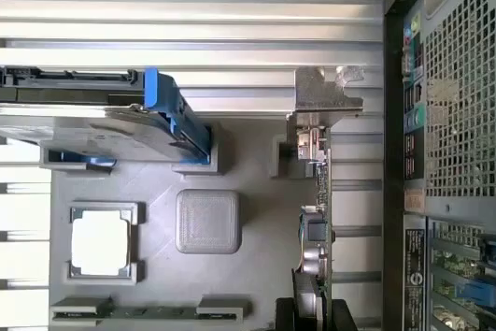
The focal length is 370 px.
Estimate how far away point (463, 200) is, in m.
0.206
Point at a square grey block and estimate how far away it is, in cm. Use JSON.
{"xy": [207, 213], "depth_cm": 16.3}
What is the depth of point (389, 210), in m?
0.298
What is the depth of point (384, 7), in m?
0.303
